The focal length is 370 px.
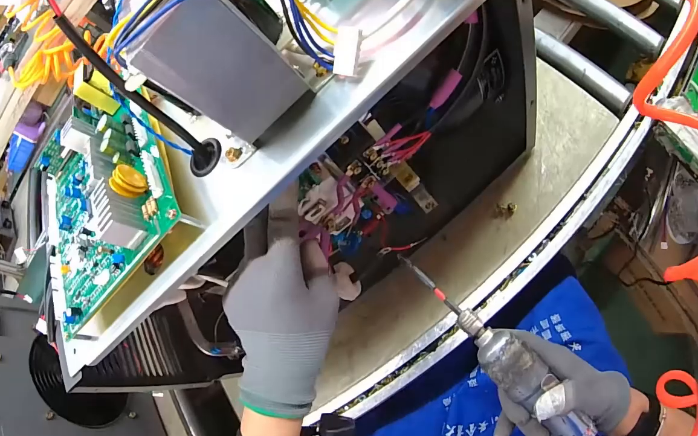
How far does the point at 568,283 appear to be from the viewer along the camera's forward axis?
47.8 cm

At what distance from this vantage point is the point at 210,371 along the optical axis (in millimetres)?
431

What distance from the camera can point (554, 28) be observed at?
676 millimetres

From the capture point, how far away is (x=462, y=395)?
507 millimetres

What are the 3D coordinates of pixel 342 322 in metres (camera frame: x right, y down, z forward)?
(-0.006, 0.138, 0.481)

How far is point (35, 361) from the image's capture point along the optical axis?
0.40m

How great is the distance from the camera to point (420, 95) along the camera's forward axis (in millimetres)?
310

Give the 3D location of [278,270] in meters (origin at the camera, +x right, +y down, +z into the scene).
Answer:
(-0.046, 0.035, 0.239)

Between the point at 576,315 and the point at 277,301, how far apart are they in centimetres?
43.4

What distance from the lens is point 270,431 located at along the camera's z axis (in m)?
0.25

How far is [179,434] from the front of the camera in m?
0.54

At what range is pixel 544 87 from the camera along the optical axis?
449 mm

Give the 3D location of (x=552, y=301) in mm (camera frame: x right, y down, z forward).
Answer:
(302, 122, 476)
